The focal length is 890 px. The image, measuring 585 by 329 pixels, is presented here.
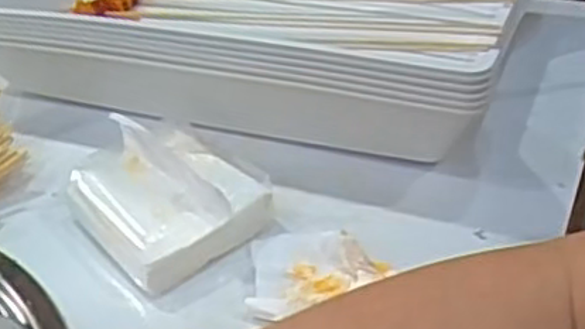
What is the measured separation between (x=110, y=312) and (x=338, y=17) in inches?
11.16

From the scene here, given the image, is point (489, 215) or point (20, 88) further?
point (20, 88)

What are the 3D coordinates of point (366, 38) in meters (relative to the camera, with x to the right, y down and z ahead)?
(0.050, -0.086, 0.612)

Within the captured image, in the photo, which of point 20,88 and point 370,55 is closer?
point 370,55

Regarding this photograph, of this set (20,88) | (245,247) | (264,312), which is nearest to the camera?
(264,312)

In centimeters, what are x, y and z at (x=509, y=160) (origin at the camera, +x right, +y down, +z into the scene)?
(13.3, -0.3, 56.5)

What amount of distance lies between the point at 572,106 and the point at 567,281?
261mm

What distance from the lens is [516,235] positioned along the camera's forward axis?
19.98 inches

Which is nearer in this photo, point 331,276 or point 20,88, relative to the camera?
point 331,276

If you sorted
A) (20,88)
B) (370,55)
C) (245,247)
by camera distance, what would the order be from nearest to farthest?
(245,247)
(370,55)
(20,88)

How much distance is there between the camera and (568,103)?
2.009 ft

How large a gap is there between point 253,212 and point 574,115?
0.232 meters

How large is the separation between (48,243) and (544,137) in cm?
31.7

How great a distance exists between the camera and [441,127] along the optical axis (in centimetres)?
54.5

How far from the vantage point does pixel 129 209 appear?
1.639 feet

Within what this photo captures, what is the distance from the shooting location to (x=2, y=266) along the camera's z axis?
51.0cm

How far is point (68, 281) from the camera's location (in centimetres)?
50.2

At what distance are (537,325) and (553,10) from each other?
0.417 m

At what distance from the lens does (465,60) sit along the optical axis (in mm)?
580

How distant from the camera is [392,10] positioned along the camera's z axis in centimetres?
64.1

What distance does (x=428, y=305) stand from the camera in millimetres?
373

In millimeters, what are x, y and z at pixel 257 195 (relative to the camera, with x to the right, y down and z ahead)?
(-20, 17, 507)

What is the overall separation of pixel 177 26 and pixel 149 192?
0.587 ft
